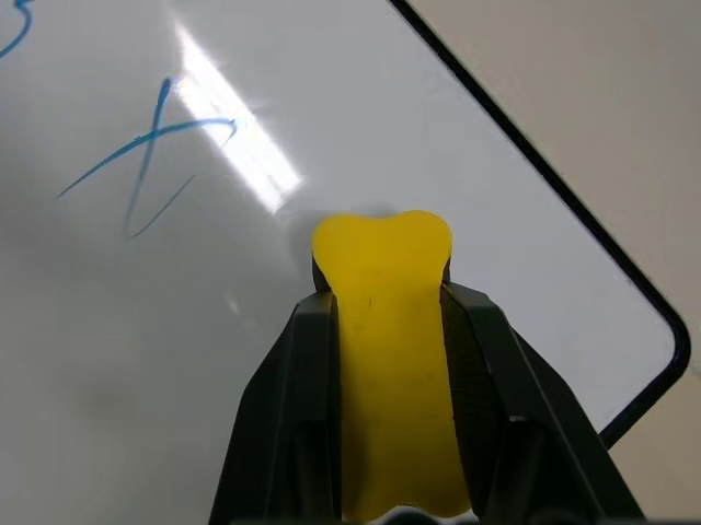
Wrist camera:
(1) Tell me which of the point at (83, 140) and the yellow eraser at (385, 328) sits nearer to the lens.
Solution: yellow eraser at (385, 328)
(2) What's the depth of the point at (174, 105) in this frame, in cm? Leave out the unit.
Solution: 12.9
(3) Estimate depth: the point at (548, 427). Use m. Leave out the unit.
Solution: 0.061
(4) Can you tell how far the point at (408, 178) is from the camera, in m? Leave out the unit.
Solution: 0.130
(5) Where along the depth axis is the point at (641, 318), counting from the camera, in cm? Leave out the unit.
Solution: 12.6
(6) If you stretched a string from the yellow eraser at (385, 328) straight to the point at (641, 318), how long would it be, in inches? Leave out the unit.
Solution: 3.4
